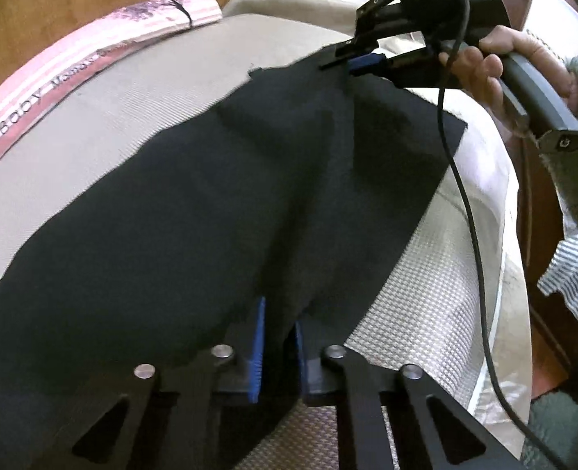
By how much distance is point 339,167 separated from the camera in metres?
0.175

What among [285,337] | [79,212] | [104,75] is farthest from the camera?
[104,75]

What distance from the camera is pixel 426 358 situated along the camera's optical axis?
4.64 inches

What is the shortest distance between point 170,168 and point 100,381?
0.148 meters

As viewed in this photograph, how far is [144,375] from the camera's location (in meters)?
0.058

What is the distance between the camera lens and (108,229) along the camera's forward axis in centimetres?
13.7

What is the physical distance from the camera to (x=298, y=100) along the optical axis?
0.210m

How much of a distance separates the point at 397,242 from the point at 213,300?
0.381ft

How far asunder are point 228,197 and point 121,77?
0.322 meters

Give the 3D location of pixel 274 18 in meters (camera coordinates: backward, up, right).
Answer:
(-0.420, 0.489, -0.025)

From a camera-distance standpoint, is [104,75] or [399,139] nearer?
[399,139]

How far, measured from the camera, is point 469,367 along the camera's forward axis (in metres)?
0.114

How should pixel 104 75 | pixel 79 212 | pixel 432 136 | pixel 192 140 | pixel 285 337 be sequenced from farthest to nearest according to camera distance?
pixel 104 75 → pixel 432 136 → pixel 192 140 → pixel 79 212 → pixel 285 337

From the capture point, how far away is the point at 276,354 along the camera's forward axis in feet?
0.370

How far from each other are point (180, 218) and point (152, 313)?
60 mm

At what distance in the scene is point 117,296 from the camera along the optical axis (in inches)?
4.66

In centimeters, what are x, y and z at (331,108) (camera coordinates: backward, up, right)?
(-20.7, 11.4, 3.9)

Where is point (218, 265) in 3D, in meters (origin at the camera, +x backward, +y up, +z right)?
(-0.135, -0.017, -0.038)

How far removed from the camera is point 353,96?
0.226 m

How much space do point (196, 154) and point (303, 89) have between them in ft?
0.415

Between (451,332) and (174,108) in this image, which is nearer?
(451,332)

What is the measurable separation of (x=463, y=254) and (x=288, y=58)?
1.024ft

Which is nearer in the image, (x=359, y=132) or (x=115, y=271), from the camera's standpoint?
(x=115, y=271)
